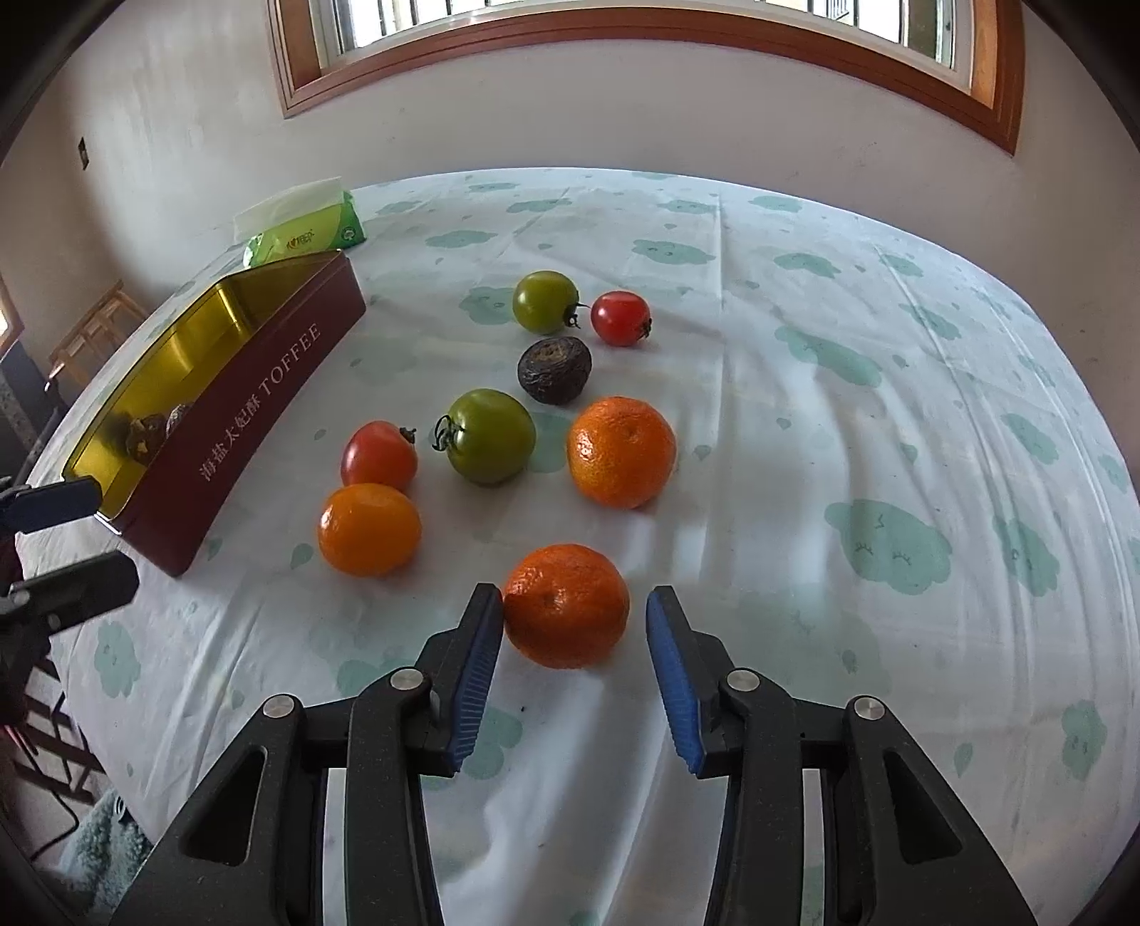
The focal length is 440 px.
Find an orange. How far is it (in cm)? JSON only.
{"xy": [563, 599], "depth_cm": 11.6}
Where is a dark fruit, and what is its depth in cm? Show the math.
Pixel: (556, 367)
Opposite edges: (517, 370), (591, 370)
Span in pixels = 591 - 517 = 74 px
Physical span ≈ 3.4 cm
Distance from the camera = focal length × physical span / span in pixels = 440 × 3.4 / 74 = 20.2 cm
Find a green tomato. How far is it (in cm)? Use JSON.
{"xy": [484, 432], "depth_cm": 15.8}
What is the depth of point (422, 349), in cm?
24.1
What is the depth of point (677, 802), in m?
0.104
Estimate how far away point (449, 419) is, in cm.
16.4
